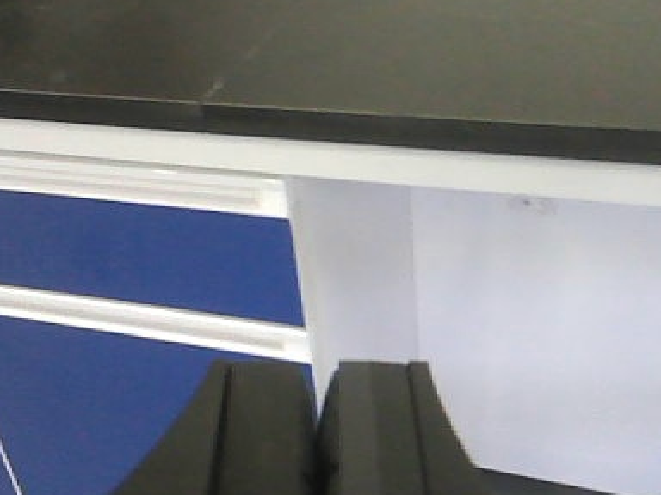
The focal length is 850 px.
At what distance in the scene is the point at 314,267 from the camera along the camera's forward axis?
0.69 meters

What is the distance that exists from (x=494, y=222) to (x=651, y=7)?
416 millimetres

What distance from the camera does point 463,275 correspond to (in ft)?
3.52

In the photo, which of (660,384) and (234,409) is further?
(660,384)

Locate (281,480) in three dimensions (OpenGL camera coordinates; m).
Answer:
(-0.005, -0.025, -0.094)

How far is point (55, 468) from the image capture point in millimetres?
929

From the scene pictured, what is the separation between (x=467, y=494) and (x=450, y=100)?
0.48 m

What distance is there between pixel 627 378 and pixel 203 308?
57.9cm

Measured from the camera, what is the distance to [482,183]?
21.27 inches

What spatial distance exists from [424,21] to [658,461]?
711mm

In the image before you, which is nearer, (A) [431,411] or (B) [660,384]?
(A) [431,411]

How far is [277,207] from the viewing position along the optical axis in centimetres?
63.9

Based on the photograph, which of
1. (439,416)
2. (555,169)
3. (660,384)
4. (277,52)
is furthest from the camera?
(660,384)

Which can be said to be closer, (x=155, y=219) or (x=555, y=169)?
(x=555, y=169)

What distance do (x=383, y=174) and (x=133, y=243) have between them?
0.831ft

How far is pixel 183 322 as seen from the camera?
2.442 feet

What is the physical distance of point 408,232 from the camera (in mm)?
1009

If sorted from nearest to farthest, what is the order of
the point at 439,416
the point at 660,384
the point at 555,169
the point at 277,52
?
the point at 439,416 → the point at 555,169 → the point at 277,52 → the point at 660,384

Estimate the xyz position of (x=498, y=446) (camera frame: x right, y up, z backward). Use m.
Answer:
(0.233, -0.276, -1.202)

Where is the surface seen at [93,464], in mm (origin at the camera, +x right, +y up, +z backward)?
(-247, -227, -903)

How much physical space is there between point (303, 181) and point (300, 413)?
1.818 ft

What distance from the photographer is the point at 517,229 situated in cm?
101.7

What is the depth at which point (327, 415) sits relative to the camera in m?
0.11
